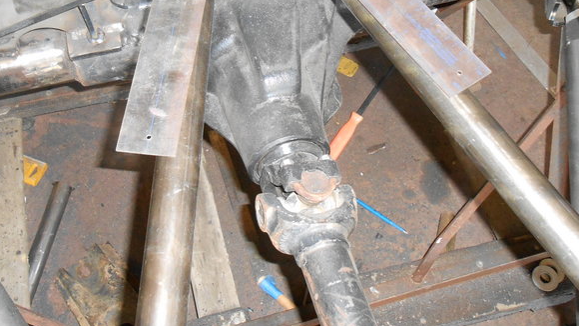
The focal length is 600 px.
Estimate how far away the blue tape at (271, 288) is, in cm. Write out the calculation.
Endpoints: (261, 276), (278, 298)
True size ≈ 5.4 cm
Size in pixels = √((278 − 261)² + (298 − 276)²) = 28 px
Depth = focal length × true size ÷ size in pixels = 600 × 5.4 ÷ 28 = 115.7 cm
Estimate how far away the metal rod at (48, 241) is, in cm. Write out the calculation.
Endpoints: (70, 186), (30, 301)
True size ≈ 24.9 cm
Size in pixels = √((70 − 30)² + (301 − 186)²) = 122 px
Depth = focal length × true size ÷ size in pixels = 600 × 24.9 ÷ 122 = 122.5 cm
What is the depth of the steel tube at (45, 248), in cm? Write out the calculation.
Endpoints: (70, 186), (30, 301)
True size ≈ 24.9 cm
Size in pixels = √((70 − 30)² + (301 − 186)²) = 122 px
Depth = focal length × true size ÷ size in pixels = 600 × 24.9 ÷ 122 = 122.5 cm
